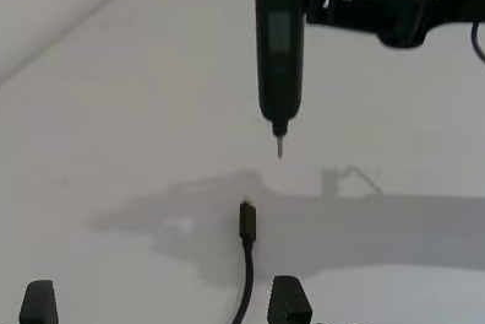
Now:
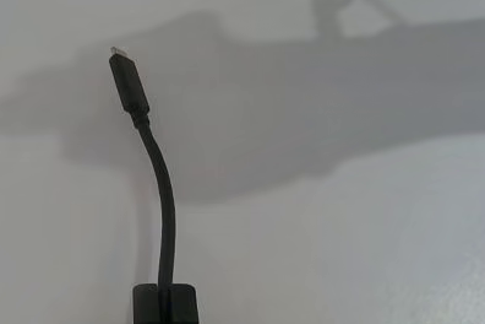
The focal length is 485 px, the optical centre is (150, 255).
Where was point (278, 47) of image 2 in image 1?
[293, 200]
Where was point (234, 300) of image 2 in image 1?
out of view
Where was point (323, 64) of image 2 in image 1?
[322, 214]
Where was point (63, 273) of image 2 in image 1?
out of view
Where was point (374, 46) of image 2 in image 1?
[357, 206]
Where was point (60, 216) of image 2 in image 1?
[135, 291]
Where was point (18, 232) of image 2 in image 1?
[106, 298]
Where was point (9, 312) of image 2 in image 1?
out of view
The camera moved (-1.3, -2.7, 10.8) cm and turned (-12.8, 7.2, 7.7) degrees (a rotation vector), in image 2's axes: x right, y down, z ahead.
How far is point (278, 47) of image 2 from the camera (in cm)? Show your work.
Match in image 1: (293, 200)
Lens distortion: small
With the camera's turn undone = (293, 200) rotated by (12.8, -7.2, -7.7) degrees = (219, 73)
Parallax in x = 219 - 278 = -59 px
Pixels from centre = 219 - 150 = 69 px
Depth = (focal length * move right - pixels from centre * move ahead) / parallax = (485 * (-1.3) - 69 * 10.8) / (-59) = (-630.5 - 745.2) / (-59) = -1375.7 / (-59) = 23.3 cm
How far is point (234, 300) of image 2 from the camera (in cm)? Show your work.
Match in image 1: out of view, so can't triangulate
Estimated depth ≈ 19.0 cm
